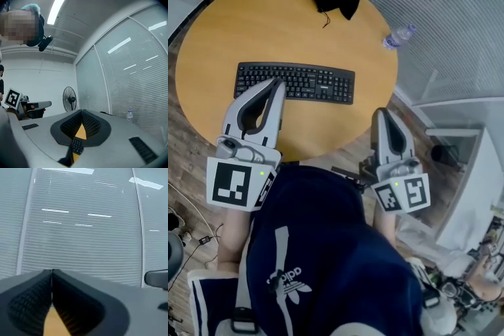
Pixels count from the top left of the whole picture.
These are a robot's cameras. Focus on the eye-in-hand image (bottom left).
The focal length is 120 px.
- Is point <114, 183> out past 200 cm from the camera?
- No.
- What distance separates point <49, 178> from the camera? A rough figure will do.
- 87 cm.
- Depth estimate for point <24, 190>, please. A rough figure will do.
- 81 cm.
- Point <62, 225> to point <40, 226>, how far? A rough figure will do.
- 17 cm.
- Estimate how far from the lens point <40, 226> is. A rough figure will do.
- 87 cm.
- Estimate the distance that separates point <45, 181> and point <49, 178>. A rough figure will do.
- 6 cm.
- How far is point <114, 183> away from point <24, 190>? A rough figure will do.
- 85 cm.
